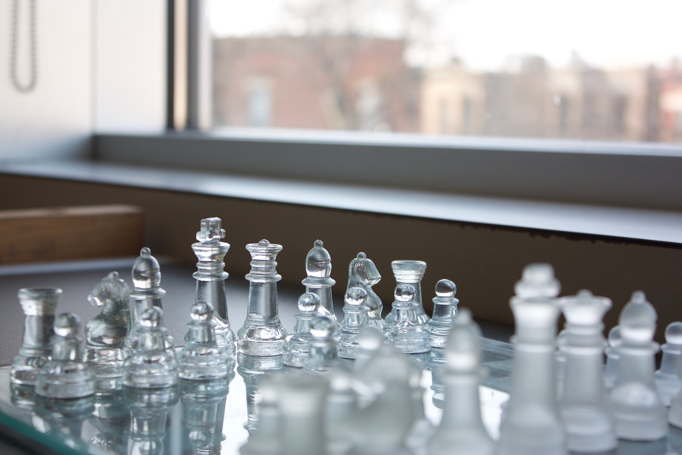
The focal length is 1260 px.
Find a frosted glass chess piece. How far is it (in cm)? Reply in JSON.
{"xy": [637, 375], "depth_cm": 45.2}
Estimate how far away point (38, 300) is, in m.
0.512
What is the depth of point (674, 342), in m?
0.492
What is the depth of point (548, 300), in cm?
42.2
